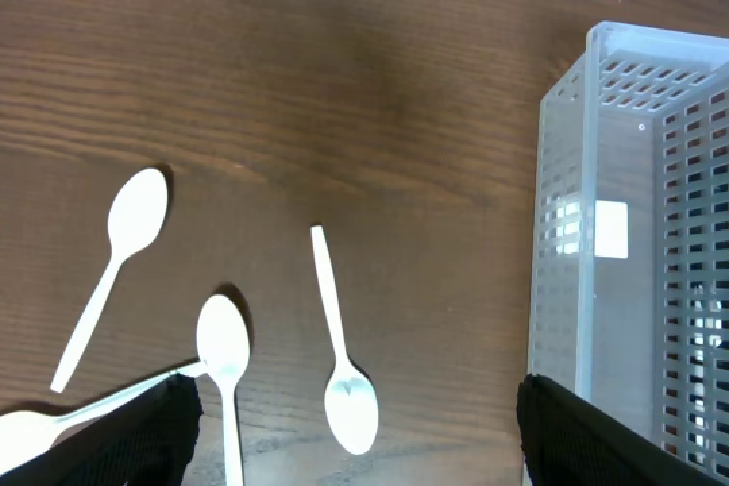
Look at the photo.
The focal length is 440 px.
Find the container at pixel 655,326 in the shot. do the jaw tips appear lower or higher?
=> lower
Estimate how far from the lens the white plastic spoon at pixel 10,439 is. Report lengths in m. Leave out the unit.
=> 0.296
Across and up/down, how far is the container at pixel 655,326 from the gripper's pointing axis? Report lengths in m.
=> right: 0.240, down: 0.138
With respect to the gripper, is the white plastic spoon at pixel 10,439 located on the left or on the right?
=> left
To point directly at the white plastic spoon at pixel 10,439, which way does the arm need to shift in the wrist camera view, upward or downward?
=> down
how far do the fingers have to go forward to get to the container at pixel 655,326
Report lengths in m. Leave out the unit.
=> 0.212
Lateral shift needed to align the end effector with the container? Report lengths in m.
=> right: 0.240
